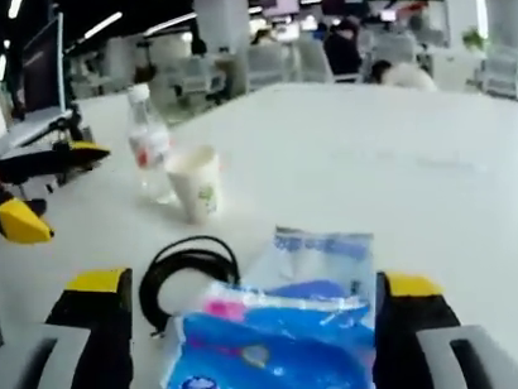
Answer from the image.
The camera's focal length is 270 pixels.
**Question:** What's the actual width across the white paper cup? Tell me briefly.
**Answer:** 5.4 cm

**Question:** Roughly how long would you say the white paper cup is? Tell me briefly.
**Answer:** 9.8 cm, roughly.

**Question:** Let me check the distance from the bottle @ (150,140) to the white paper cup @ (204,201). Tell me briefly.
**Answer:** Roughly 11.4 cm.

